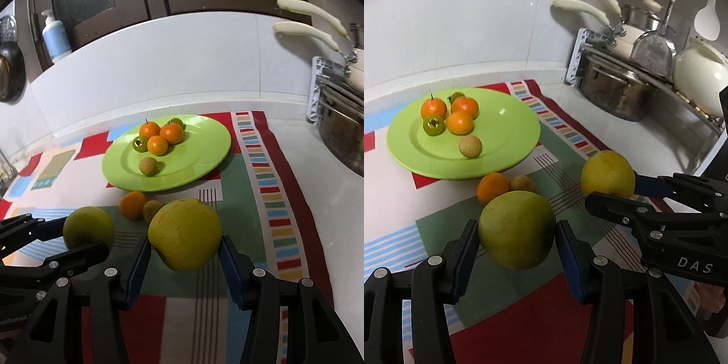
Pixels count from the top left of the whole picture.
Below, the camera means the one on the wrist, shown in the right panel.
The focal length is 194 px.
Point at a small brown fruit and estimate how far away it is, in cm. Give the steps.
Position in the image: (522, 182)
Edge pixels: (509, 182), (534, 184)
Apparent span = sqrt((534 - 509)^2 + (184 - 182)^2) = 25 px
Actual span ≈ 2.5 cm
Distance from the camera = focal length * actual span / apparent span = 194 * 2.5 / 25 = 19.4 cm
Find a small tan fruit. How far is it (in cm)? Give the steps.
Position in the image: (470, 146)
Edge pixels: (462, 137), (479, 155)
Apparent span = sqrt((479 - 462)^2 + (155 - 137)^2) = 25 px
Actual span ≈ 2.9 cm
Distance from the camera = focal length * actual span / apparent span = 194 * 2.9 / 25 = 22.5 cm
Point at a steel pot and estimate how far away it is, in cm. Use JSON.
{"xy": [613, 97], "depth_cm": 36.7}
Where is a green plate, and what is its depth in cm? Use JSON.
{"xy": [513, 124], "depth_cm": 28.1}
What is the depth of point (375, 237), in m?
0.146
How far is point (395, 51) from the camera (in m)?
0.224
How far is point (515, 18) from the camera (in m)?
0.294
